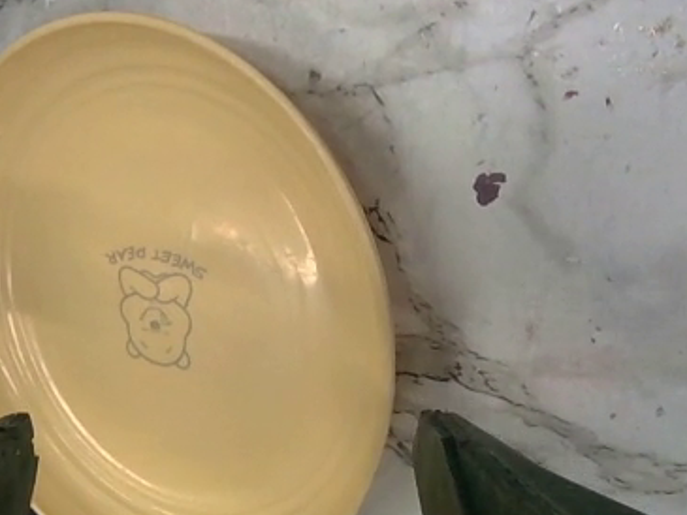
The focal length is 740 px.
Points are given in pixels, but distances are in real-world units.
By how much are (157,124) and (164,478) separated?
0.132 m

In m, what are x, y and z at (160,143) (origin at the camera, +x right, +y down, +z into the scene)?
(-0.062, -0.038, 0.249)

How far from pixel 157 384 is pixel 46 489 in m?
0.070

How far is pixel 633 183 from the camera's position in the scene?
0.192m

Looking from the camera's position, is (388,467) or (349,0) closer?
(349,0)

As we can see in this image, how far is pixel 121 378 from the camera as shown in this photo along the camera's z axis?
0.916 ft

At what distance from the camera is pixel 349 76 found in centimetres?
22.0

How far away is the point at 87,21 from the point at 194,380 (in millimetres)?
125

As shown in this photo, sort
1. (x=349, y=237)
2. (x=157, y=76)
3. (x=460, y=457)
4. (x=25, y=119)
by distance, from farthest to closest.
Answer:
(x=25, y=119) > (x=157, y=76) > (x=349, y=237) > (x=460, y=457)

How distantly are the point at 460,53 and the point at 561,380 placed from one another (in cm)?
9.2

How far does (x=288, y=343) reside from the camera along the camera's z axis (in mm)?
239

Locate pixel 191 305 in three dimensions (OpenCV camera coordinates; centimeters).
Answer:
(-5.4, 1.7, 25.7)

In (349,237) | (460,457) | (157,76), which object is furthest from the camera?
(157,76)

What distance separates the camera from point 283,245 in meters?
0.235

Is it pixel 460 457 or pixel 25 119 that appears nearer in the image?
pixel 460 457

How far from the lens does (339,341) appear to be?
22.4cm

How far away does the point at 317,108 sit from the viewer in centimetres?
22.6

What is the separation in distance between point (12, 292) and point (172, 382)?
0.085 meters

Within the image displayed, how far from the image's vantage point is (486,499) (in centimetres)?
11.2

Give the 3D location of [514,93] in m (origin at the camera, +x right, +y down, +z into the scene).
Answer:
(0.043, -0.042, 0.201)

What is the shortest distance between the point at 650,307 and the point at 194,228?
141mm

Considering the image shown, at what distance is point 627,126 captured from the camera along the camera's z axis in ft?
0.626

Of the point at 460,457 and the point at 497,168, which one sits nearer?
the point at 460,457
